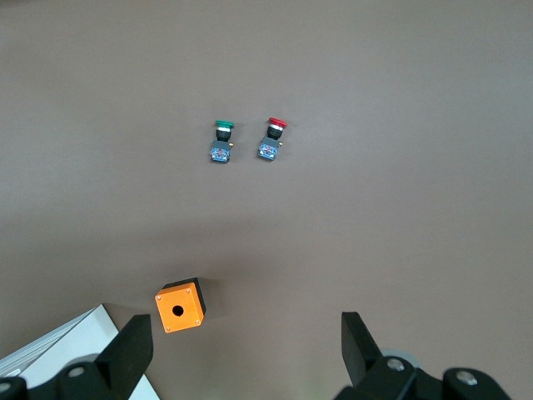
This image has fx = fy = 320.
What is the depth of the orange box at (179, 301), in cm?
64.0
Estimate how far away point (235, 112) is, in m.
0.647
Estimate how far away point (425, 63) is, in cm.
63.5
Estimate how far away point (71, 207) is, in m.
0.667
